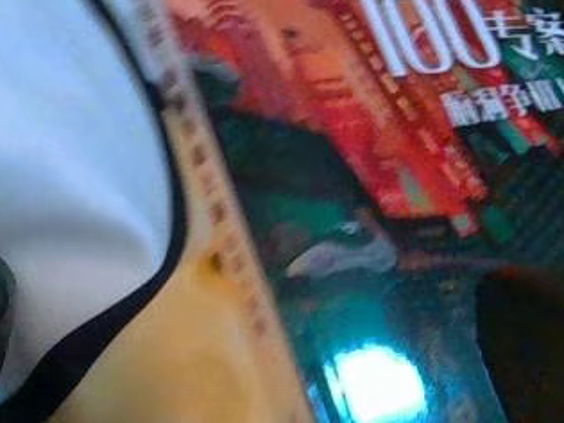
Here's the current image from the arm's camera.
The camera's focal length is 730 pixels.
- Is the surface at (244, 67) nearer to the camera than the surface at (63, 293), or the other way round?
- the surface at (63, 293)
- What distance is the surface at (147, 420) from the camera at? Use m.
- 0.111 m
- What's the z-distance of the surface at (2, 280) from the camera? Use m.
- 0.087 m
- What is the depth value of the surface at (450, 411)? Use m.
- 0.141 m
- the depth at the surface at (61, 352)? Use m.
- 0.104 m
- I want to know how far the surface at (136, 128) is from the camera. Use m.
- 0.125 m
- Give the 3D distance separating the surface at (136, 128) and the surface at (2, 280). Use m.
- 0.045 m
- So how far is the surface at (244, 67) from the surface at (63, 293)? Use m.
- 0.063 m
